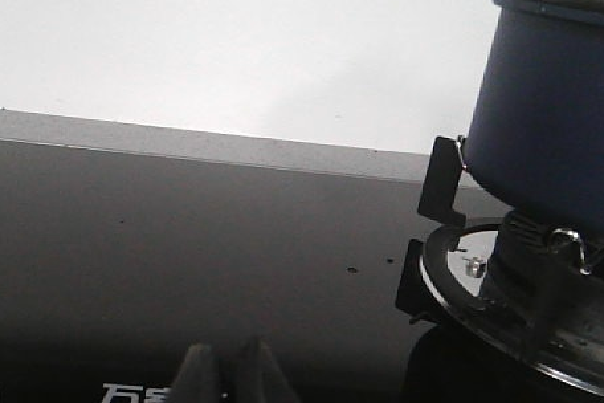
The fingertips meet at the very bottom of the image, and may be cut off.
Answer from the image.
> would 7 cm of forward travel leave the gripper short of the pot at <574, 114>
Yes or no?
Yes
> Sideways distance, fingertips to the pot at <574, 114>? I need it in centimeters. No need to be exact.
Probably 14 cm to the right.
